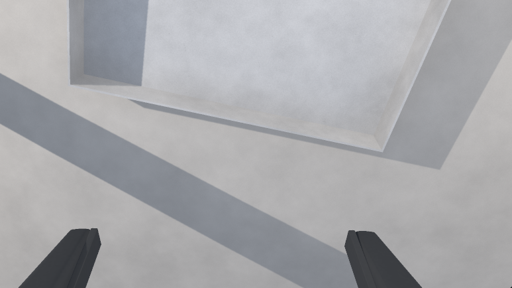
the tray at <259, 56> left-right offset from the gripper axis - right by 3.1 cm
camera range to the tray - 35.8 cm
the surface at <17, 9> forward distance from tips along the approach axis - 29.5 cm
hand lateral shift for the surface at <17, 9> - left by 19.3 cm
